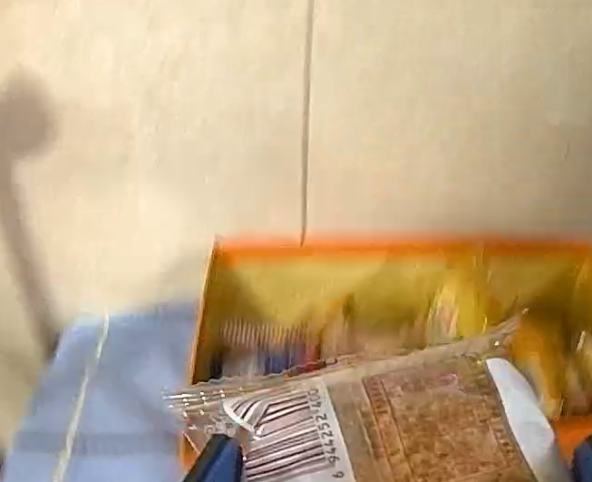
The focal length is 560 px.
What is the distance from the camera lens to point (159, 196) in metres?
0.515

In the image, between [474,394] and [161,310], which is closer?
[474,394]

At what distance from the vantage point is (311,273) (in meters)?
0.475

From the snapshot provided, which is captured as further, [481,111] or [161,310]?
[161,310]

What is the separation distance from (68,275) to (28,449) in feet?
0.669

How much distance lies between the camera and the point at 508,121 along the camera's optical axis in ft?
1.520

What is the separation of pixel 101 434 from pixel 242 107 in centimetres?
29.5

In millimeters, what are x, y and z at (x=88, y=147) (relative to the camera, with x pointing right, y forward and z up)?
(-195, 494, 89)

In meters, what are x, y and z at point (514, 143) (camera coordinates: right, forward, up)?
(0.193, 0.473, 0.091)

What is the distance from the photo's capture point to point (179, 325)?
539mm

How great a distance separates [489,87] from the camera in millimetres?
450

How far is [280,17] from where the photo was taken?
1.421 ft

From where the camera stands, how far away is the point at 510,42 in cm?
42.9

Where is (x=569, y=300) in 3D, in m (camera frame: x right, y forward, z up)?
(0.262, 0.492, -0.055)

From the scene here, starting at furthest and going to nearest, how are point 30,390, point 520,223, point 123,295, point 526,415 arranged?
point 30,390
point 123,295
point 520,223
point 526,415

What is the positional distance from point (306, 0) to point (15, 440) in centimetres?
43.2

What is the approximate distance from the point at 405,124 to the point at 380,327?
0.588 feet

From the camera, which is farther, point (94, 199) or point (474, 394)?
point (94, 199)

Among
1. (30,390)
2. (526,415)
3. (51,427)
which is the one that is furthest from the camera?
(30,390)

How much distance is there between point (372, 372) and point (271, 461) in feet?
0.096

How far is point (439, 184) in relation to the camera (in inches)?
19.61

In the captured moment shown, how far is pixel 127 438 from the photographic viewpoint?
0.420 m

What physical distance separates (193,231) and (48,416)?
218 mm
